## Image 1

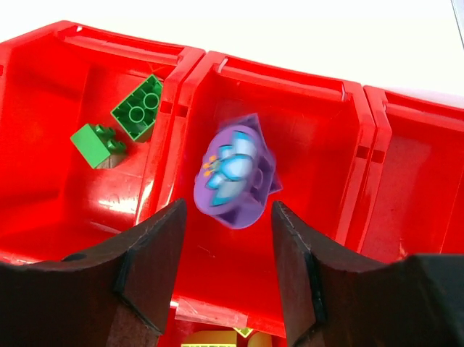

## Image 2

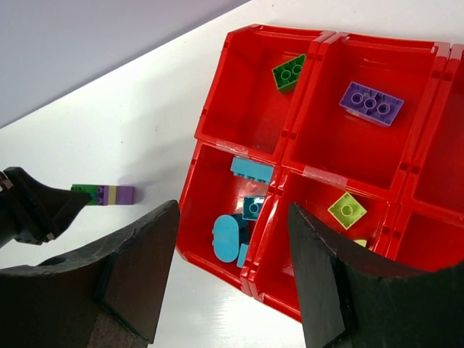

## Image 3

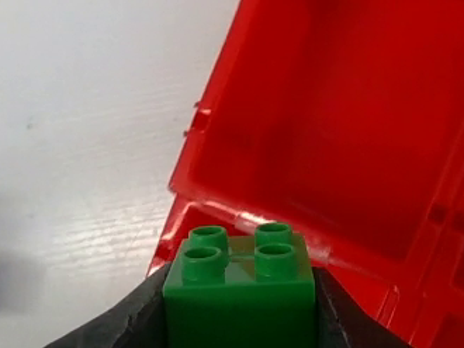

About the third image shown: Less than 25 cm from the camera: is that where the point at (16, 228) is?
No.
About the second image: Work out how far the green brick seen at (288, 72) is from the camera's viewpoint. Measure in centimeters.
38.4 cm.
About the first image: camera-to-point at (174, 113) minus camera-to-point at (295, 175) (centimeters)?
-7.4 cm.
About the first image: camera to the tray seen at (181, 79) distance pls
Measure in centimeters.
17.5 cm.
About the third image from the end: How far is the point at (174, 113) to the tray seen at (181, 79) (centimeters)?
2.2 cm.
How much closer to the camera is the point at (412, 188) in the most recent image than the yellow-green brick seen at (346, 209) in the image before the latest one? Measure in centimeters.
4.6 cm.
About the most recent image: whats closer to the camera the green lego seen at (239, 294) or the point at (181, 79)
The green lego seen at (239, 294).
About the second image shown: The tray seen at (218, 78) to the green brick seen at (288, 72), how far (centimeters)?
9.1 cm.
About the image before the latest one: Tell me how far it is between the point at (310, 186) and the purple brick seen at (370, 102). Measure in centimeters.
12.2 cm.
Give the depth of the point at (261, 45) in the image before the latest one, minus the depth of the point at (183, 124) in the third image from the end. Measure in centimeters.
23.7 cm.
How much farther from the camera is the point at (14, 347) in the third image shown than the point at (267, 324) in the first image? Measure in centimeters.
19.2 cm.
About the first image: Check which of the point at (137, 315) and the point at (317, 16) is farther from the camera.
The point at (317, 16).
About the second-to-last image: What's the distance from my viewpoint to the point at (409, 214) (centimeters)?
26.4 cm.
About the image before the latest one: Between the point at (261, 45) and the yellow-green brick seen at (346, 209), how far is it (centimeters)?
24.6 cm.
